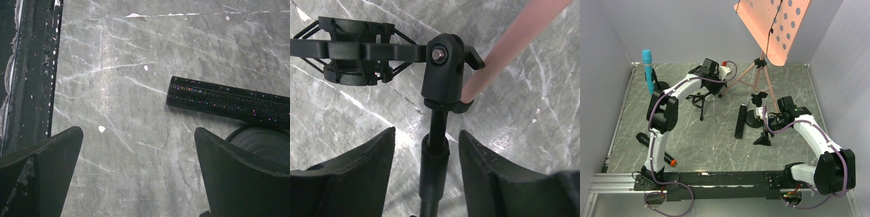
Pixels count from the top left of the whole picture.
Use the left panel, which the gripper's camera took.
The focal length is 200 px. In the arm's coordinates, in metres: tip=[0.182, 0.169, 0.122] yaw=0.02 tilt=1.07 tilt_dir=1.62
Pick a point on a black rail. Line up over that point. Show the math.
Black rail: at (30, 77)
Going straight down, the gripper lands at: (145, 138)
Offset right in the picture ≈ -0.172 m
Offset up in the picture ≈ 0.091 m
Picture right, in the arm's axes = (cos(yaw), sin(yaw)) = (cos(0.02), sin(0.02)) = (1.000, 0.020)
Picture up, in the arm's axes = (-sin(yaw), cos(yaw)) = (-0.020, 1.000)
Move = offset right · picture right + offset up · picture up = -0.172 · (1.000, 0.020) + 0.091 · (-0.020, 1.000) = (-0.174, 0.088) m
Target = tip + move = (0.182, 0.169) + (-0.174, 0.088) = (0.008, 0.257) m
Length of the move = √((-0.174)² + 0.088²) = 0.195 m
Lined up before moving (within 0.02 m)? 0.195 ≥ 0.02, so no
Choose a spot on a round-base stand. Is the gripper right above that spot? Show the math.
Round-base stand: at (272, 144)
Going straight down, the gripper lands at: (145, 138)
Offset right in the picture ≈ 0.156 m
Offset up in the picture ≈ -0.009 m
Picture right, in the arm's axes = (cos(yaw), sin(yaw)) = (cos(0.02), sin(0.02)) = (1.000, 0.020)
Picture up, in the arm's axes = (-sin(yaw), cos(yaw)) = (-0.020, 1.000)
Move = offset right · picture right + offset up · picture up = 0.156 · (1.000, 0.020) + (-0.009) · (-0.020, 1.000) = (0.156, -0.006) m
Target = tip + move = (0.182, 0.169) + (0.156, -0.006) = (0.338, 0.163) m
Length of the move = √(0.156² + (-0.006)²) = 0.156 m
Lined up (within 0.02 m)? 0.156 ≥ 0.02, so no
